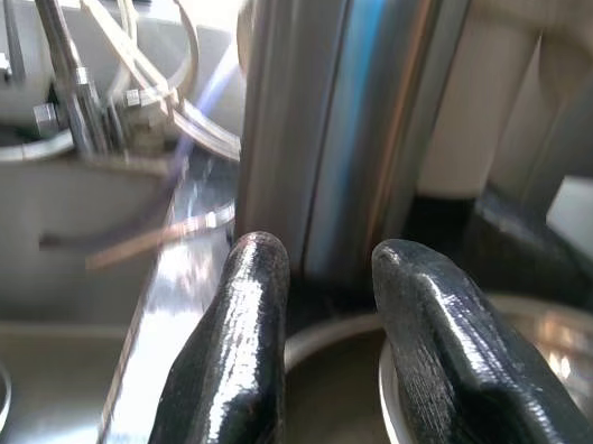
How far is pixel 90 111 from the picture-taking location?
29.0 centimetres

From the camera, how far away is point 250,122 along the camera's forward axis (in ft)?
0.87

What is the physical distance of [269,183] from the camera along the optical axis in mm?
266

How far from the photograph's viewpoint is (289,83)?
0.783 feet

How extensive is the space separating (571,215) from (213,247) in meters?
0.38

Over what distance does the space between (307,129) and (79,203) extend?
1.037ft

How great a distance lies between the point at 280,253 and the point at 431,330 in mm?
38

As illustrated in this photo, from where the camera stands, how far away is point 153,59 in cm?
46.0

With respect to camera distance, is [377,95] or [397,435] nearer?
[397,435]

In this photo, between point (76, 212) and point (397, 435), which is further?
point (76, 212)

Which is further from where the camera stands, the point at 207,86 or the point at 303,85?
the point at 207,86

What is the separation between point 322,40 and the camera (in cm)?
22.5

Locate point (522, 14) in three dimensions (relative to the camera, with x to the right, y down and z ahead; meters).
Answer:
(0.160, -0.147, 0.321)

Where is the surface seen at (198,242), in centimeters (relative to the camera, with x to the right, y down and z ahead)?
(-7.0, 1.5, 31.8)

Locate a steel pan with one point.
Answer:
[345, 344]

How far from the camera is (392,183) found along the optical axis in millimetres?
254

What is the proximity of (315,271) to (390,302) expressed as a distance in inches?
7.40

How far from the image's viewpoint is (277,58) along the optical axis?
0.24 meters
